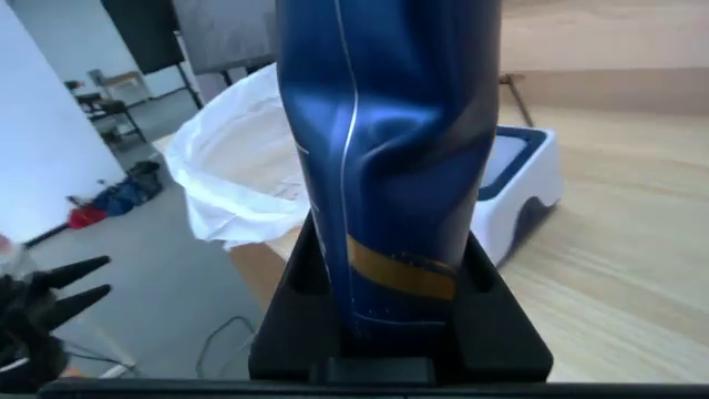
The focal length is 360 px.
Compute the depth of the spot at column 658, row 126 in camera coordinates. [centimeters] 36.1 cm
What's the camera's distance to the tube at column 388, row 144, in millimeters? 51 mm
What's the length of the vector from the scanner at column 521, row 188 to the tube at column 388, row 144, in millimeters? 243 mm
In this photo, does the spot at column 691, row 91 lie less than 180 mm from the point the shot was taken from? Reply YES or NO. NO
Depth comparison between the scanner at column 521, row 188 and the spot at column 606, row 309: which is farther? the scanner at column 521, row 188
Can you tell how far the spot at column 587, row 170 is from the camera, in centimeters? 34.1 cm
